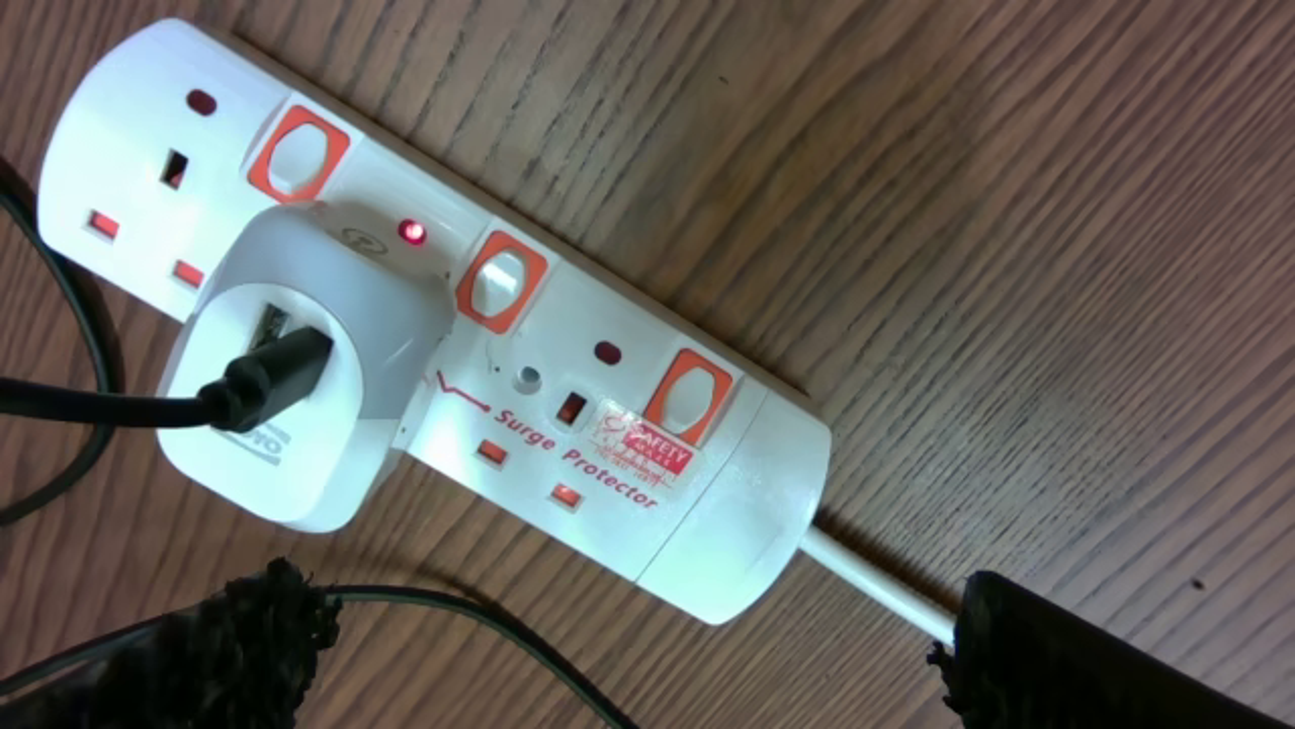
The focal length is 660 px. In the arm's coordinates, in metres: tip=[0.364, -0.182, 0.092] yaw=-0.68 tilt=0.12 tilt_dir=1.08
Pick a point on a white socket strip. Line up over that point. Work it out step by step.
White socket strip: pixel (668, 434)
Where the gripper would land: (650, 414)
Error right in the image ~ 0.005 m
Error up in the image ~ -0.005 m
Image right, in the arm's axes = (cos(yaw), sin(yaw)) = (cos(-0.68), sin(-0.68)) = (0.778, -0.629)
Image up, in the arm's axes = (-sin(yaw), cos(yaw)) = (0.629, 0.778)
Move = error right * image right + error up * image up = 0.005 * (0.778, -0.629) + (-0.005) * (0.629, 0.778) = (0.001, -0.007) m
Target = tip + move = (0.364, -0.182) + (0.001, -0.007) = (0.365, -0.189) m
Length of the move = sqrt(0.001**2 + (-0.007)**2) = 0.007 m
Lined up before moving (within 0.02 m)? 0.007 < 0.02, so yes
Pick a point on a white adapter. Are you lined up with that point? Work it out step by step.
White adapter: pixel (320, 446)
Where the gripper would land: (650, 414)
Error right in the image ~ -0.066 m
Error up in the image ~ 0.004 m
Image right, in the arm's axes = (cos(yaw), sin(yaw)) = (cos(-0.68), sin(-0.68)) = (0.778, -0.629)
Image up, in the arm's axes = (-sin(yaw), cos(yaw)) = (0.629, 0.778)
Move = error right * image right + error up * image up = -0.066 * (0.778, -0.629) + 0.004 * (0.629, 0.778) = (-0.049, 0.045) m
Target = tip + move = (0.364, -0.182) + (-0.049, 0.045) = (0.315, -0.137) m
Length of the move = sqrt((-0.049)**2 + 0.045**2) = 0.067 m
Lined up (within 0.02 m)? 0.067 >= 0.02, so no
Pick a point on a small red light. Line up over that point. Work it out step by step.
Small red light: pixel (415, 233)
Where the gripper would land: (650, 414)
Error right in the image ~ -0.056 m
Error up in the image ~ 0.044 m
Image right, in the arm's axes = (cos(yaw), sin(yaw)) = (cos(-0.68), sin(-0.68)) = (0.778, -0.629)
Image up, in the arm's axes = (-sin(yaw), cos(yaw)) = (0.629, 0.778)
Move = error right * image right + error up * image up = -0.056 * (0.778, -0.629) + 0.044 * (0.629, 0.778) = (-0.016, 0.069) m
Target = tip + move = (0.364, -0.182) + (-0.016, 0.069) = (0.348, -0.113) m
Length of the move = sqrt((-0.016)**2 + 0.069**2) = 0.071 m
Lined up before moving (within 0.02 m)? 0.071 >= 0.02, so no
